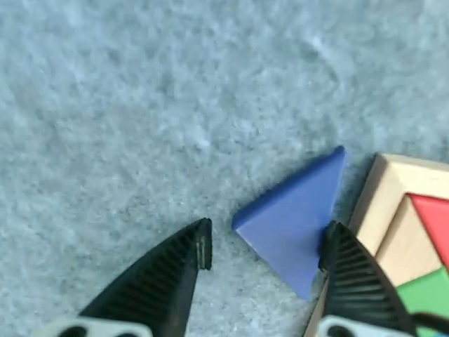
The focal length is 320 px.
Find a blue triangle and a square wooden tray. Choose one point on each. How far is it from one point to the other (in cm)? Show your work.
Blue triangle: at (295, 218), depth ≈ 11.8 cm
Square wooden tray: at (382, 179), depth ≈ 10.8 cm
Offset across the image ≈ 3.2 cm
Depth offset = 11.8 - 10.8 = 1.0 cm
Straight-line distance = sqrt(offset across the image^2 + depth offset^2) = sqrt(3.2^2 + 1.0^2) = 3.4 cm
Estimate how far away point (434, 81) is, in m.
0.102
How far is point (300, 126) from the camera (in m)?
0.109
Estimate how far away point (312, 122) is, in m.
0.108
